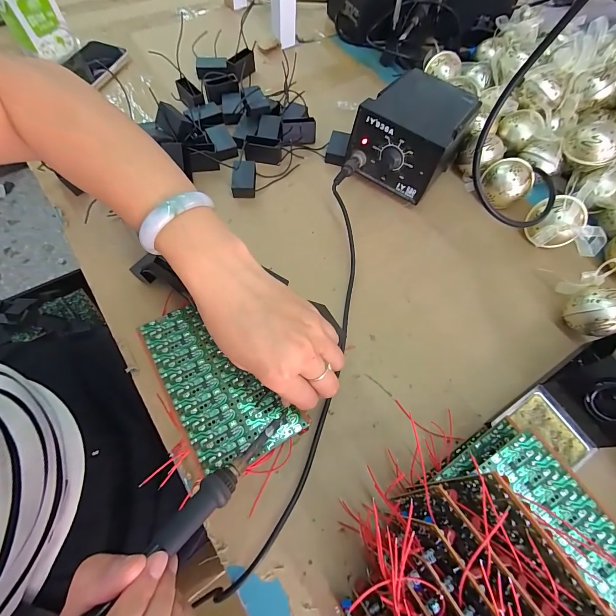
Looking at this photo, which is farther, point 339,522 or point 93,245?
point 93,245

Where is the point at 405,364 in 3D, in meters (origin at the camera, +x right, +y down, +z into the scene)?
(0.103, 0.059, 0.330)

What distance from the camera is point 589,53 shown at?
1.394 feet

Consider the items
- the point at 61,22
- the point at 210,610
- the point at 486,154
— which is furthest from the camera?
the point at 210,610

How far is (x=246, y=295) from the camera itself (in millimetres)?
219

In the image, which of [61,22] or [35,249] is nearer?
[61,22]

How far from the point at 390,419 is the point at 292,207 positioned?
0.28m

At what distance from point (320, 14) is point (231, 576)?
0.88 m

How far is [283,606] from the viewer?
0.24m

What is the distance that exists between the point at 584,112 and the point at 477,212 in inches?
8.29

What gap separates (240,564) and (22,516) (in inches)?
7.75

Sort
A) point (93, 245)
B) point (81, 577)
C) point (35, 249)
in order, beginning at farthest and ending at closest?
1. point (35, 249)
2. point (93, 245)
3. point (81, 577)

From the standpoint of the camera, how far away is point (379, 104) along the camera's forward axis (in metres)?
0.36

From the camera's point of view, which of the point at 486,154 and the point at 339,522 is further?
the point at 486,154

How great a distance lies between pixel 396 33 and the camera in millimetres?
547

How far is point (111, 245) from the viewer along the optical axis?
1.194ft

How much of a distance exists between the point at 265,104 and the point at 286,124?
42 millimetres

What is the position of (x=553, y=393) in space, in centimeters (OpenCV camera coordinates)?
(23.9, 8.4, 30.5)

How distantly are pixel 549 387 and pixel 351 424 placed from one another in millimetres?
197

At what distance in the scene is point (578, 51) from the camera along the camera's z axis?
1.390 ft

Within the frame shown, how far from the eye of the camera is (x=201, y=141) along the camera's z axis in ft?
1.34

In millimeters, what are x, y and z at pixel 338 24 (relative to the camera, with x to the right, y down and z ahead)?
(56, -530, 585)

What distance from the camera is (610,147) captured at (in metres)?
0.38
